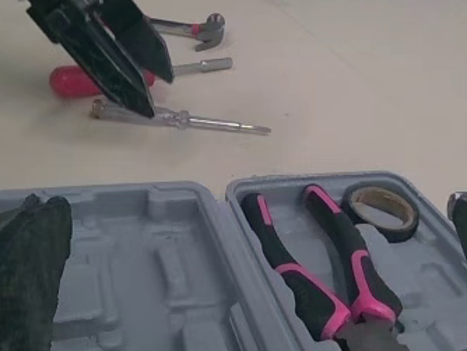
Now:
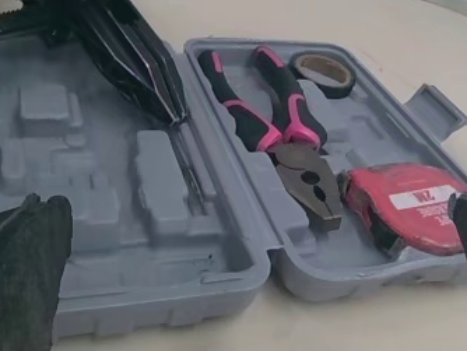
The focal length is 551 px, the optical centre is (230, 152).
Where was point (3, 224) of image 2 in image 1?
on the gripper
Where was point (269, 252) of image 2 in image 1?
out of view
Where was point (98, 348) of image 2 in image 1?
out of view
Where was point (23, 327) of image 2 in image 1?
on the gripper
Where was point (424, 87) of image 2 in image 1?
out of view
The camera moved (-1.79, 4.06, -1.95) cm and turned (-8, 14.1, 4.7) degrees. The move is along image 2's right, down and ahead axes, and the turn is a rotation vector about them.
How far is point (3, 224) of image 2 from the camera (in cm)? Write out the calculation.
Same point in image 1: it moves with the camera, so can't triangulate
Estimated depth ~ 7.8 cm
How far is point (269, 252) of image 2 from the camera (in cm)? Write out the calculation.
Same point in image 1: out of view, so can't triangulate
Estimated depth ~ 20.5 cm
